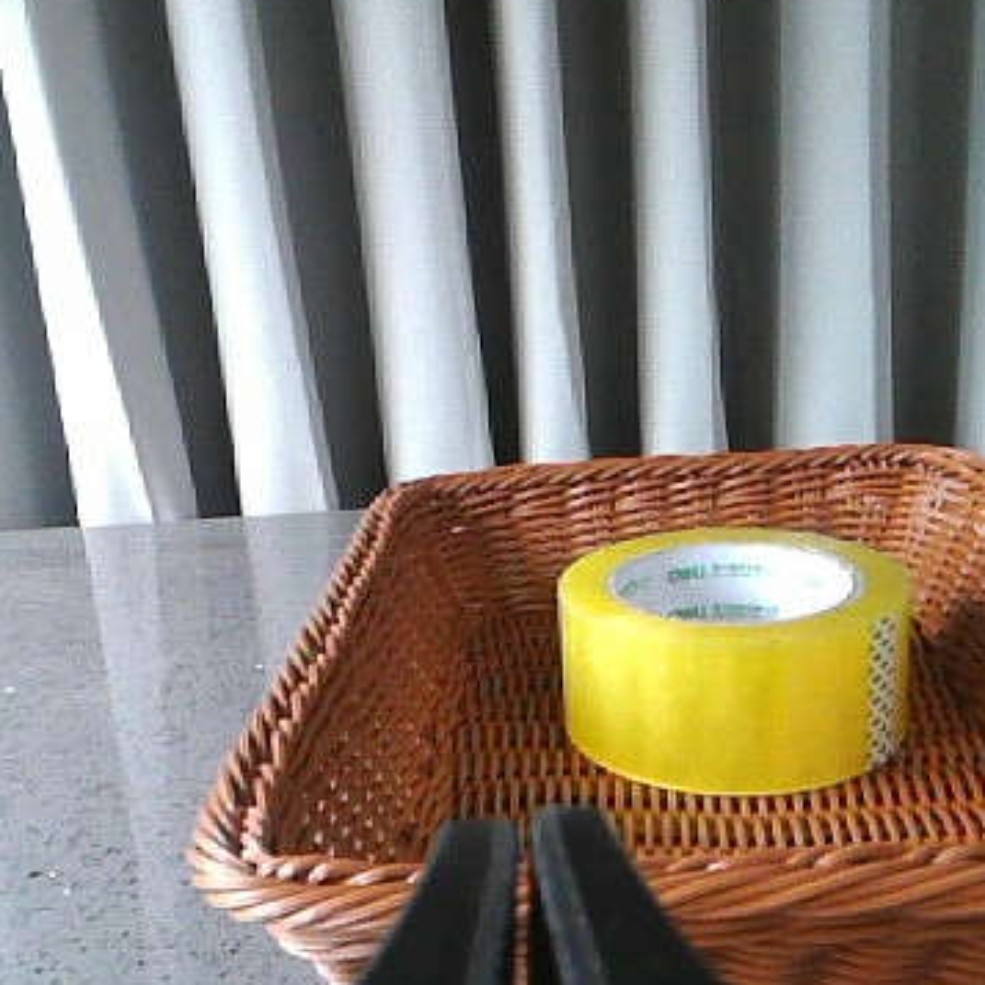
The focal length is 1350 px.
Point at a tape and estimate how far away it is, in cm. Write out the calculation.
Pixel: (735, 663)
Edge pixels: (564, 660), (906, 660)
Size in pixels = 906 - 564 = 342 px
Actual size ≈ 10.4 cm
Distance from the camera = focal length × actual size / size in pixels = 1350 × 10.4 / 342 = 41.1 cm
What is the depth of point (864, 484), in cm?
55.6
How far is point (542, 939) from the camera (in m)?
0.097
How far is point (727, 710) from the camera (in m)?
0.390
